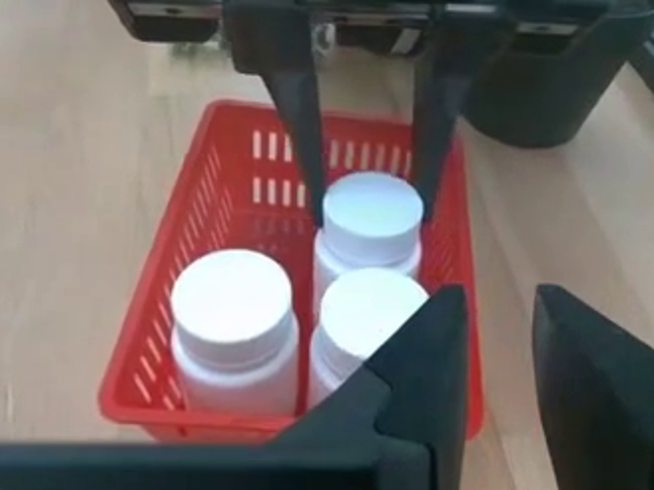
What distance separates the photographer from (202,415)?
0.645 ft

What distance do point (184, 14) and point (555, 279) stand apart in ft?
0.66

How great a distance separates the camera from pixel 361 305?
0.672 ft

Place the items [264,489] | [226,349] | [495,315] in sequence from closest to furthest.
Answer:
[264,489]
[226,349]
[495,315]

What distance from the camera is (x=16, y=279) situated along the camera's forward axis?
29.7 cm

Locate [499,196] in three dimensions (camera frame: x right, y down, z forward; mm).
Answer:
(95, -27, 346)

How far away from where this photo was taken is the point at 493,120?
1.211 feet

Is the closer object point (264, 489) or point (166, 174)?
point (264, 489)

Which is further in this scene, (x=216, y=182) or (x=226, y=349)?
(x=216, y=182)

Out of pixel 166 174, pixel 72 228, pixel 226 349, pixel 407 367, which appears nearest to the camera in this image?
pixel 407 367

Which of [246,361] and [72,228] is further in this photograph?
[72,228]

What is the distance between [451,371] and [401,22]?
0.20 metres

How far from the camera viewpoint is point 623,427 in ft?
0.22

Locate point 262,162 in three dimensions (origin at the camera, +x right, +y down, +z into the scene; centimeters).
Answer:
(-2.8, -3.8, 30.6)

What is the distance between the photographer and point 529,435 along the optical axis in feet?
0.83

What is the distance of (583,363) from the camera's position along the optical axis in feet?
0.26

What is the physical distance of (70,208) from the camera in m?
0.33

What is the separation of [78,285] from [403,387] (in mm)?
249

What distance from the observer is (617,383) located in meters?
0.07

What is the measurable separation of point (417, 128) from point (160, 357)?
11.9 centimetres

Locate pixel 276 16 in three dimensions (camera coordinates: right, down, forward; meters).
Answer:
(-0.017, -0.078, 0.224)

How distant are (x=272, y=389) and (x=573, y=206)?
8.39 inches

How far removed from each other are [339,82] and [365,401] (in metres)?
0.36
